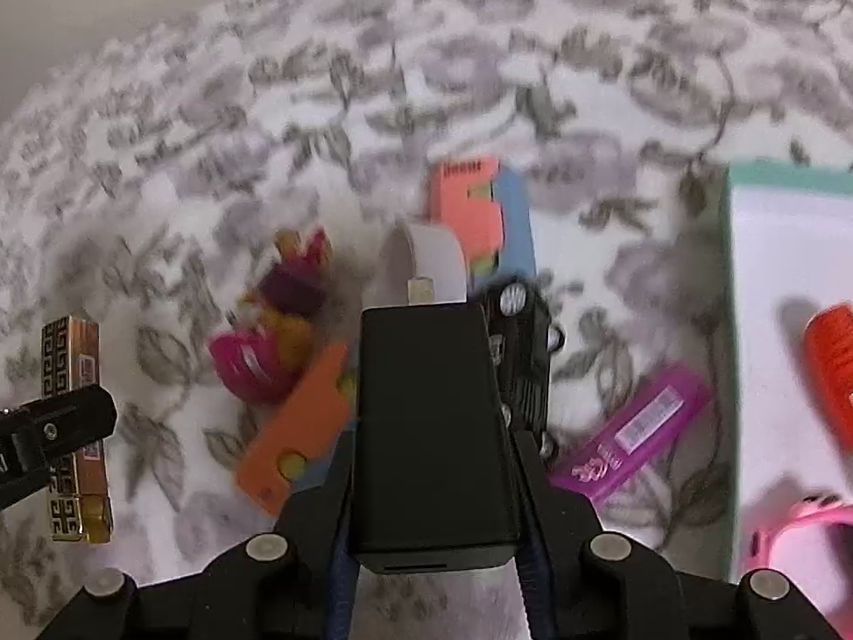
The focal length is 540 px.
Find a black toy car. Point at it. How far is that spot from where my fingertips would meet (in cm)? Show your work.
Where the fingertips would meet: pixel (434, 457), depth ≈ 12.9 cm
Black toy car: pixel (522, 333), depth ≈ 17.9 cm
Forward = object depth − fingertip depth = 17.9 − 12.9 = 5.0 cm
Right of the fingertips ≈ 3.0 cm
Down from the fingertips ≈ -2.8 cm
Distance = √(forward² + right² + down²) = √(5.0² + 3.0² + (-2.8)²) = 6.5 cm
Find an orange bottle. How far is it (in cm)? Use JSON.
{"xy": [849, 373], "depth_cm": 14.4}
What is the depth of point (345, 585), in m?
0.078
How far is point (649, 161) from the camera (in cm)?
23.6
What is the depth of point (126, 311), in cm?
27.7
